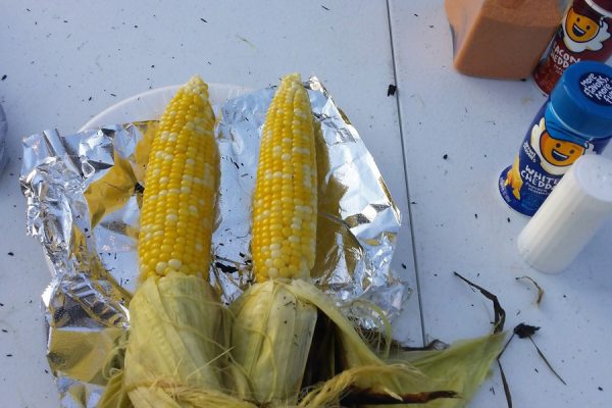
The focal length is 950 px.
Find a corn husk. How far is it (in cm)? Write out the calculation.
Location: (272, 341)
Endpoints: (270, 281), (274, 403)
Size in pixels = sqrt((274 - 270)**2 + (403 - 281)**2) = 122 px
Actual size ~ 8.5 cm
Depth = focal length * actual size / size in pixels = 950 * 8.5 / 122 = 66.2 cm
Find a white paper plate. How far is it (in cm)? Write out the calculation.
Location: (156, 104)
Endpoints: (79, 131), (248, 88)
Size in pixels = sqrt((248 - 79)**2 + (131 - 88)**2) = 174 px
Actual size ~ 15.2 cm
Depth = focal length * actual size / size in pixels = 950 * 15.2 / 174 = 83.0 cm
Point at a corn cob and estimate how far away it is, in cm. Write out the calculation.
Location: (281, 252)
Endpoints: (268, 402), (293, 74)
Size in pixels = sqrt((293 - 268)**2 + (402 - 74)**2) = 329 px
Actual size ~ 24.3 cm
Depth = focal length * actual size / size in pixels = 950 * 24.3 / 329 = 70.2 cm
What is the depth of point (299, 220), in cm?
71.5
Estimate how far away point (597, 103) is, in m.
0.692
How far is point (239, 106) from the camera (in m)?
0.827
